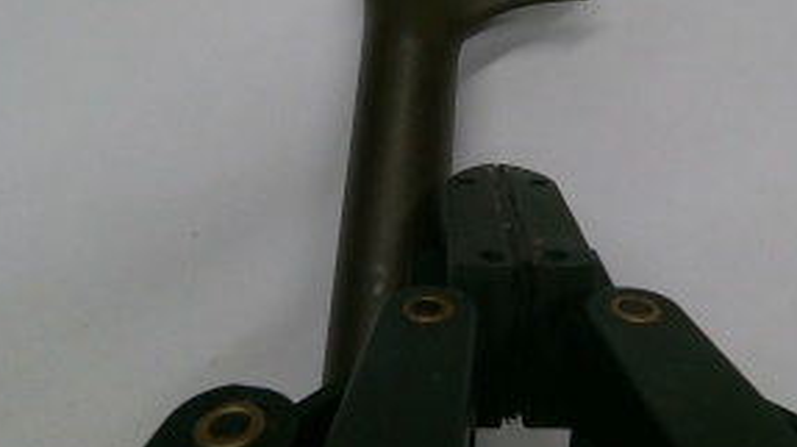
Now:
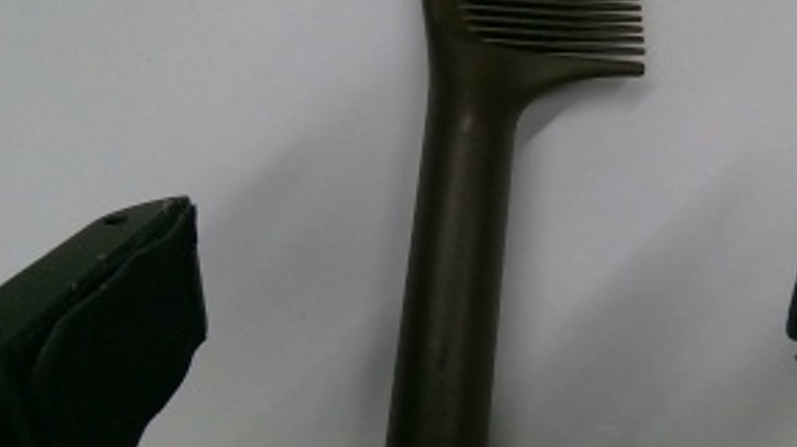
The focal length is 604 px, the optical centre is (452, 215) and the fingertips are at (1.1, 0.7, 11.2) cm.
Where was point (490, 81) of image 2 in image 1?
[431, 5]
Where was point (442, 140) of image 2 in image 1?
[382, 55]
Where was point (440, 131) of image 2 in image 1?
[379, 48]
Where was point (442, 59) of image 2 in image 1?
out of view
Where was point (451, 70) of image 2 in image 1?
out of view
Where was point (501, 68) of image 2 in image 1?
out of view
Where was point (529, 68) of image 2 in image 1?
out of view
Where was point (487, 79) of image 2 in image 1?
[428, 3]
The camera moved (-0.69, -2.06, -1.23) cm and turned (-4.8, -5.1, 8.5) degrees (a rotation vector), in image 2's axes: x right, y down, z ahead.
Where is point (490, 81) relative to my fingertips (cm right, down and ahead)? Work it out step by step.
Match in image 1: (431, 5)
Lens distortion: small
With the camera's turn undone = (431, 5) rotated by (4.8, 5.1, -8.5) degrees = (449, -51)
Parallax in y = -51 - 81 = -132 px
Pixels from centre = -51 - 215 = -266 px
Depth = (focal length · move down - pixels from centre · move ahead) / parallax = (604 · (-2.06) - (-266) · (-1.23)) / (-132) = (-1244.24 - 327.18) / (-132) = -1571.42 / (-132) = 11.9 cm
Right of the camera = (x - centre x) · depth / focal length = (490 - 452) · 11.9 / 604 = 0.7 cm
Down from the camera = (y - centre y) · depth / focal length = (81 - 215) · 11.9 / 604 = -2.6 cm
Offset = (right, down, depth) - fingertips = (0.7, -2.6, 11.9) - (1.1, 0.7, 11.2) = (-0.4, -3.3, 0.7) cm
Between the fingers? no
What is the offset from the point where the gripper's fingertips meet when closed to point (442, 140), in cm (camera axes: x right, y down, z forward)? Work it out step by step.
Match in image 1: (382, 55)
Lens distortion: small
With the camera's turn undone = (382, 55) rotated by (4.8, 5.1, -8.5) degrees = (408, 10)
Parallax in y = 10 - 140 = -130 px
Pixels from centre = 10 - 215 = -205 px
Depth = (focal length · move down - pixels from centre · move ahead) / parallax = (604 · (-2.06) - (-205) · (-1.23)) / (-130) = (-1244.24 - 252.15) / (-130) = -1496.39 / (-130) = 11.5 cm
Right of the camera = (x - centre x) · depth / focal length = (442 - 452) · 11.5 / 604 = -0.2 cm
Down from the camera = (y - centre y) · depth / focal length = (140 - 215) · 11.5 / 604 = -1.4 cm
Offset = (right, down, depth) - fingertips = (-0.2, -1.4, 11.5) - (1.1, 0.7, 11.2) = (-1.3, -2.1, 0.3) cm
Between the fingers? no
